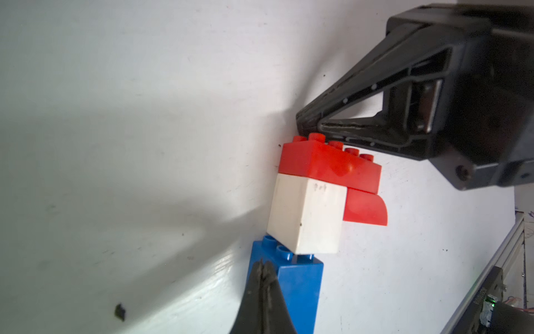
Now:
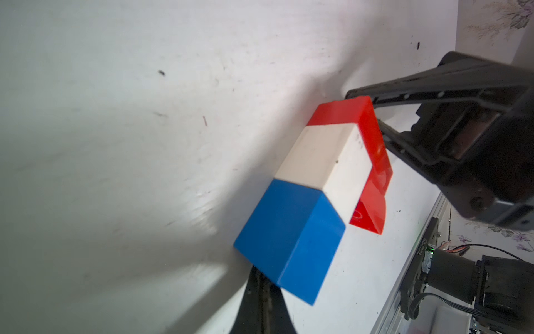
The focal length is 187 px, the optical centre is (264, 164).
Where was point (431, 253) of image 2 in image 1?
[492, 305]
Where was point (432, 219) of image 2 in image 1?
[494, 268]
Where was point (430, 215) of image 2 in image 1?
[491, 262]
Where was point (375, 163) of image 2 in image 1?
moved
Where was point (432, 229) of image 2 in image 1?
[493, 278]
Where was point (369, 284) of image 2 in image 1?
[415, 317]
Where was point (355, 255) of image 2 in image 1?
[398, 281]
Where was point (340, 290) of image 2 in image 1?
[384, 310]
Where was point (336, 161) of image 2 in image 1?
moved
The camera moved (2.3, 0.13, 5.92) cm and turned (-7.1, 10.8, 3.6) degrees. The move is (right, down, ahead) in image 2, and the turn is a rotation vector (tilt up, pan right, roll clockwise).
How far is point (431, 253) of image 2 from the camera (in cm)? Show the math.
In image 1: (492, 305)
Lens distortion: small, but non-square pixels can throw off triangulation
Depth by eye ~ 33.4 cm
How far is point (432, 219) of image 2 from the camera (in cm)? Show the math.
In image 1: (494, 268)
Lens distortion: small, but non-square pixels can throw off triangulation
Depth by eye ~ 39.4 cm
